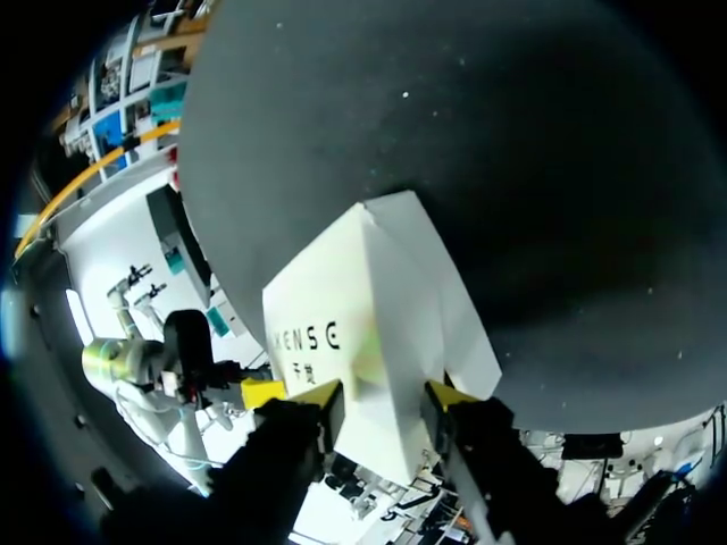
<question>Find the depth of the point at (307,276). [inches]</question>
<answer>5.5in</answer>
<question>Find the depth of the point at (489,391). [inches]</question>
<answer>5.6in</answer>
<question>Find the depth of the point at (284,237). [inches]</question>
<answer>9.2in</answer>
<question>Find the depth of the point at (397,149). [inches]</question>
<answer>4.5in</answer>
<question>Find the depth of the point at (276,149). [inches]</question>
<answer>6.7in</answer>
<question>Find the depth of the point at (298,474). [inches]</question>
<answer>1.9in</answer>
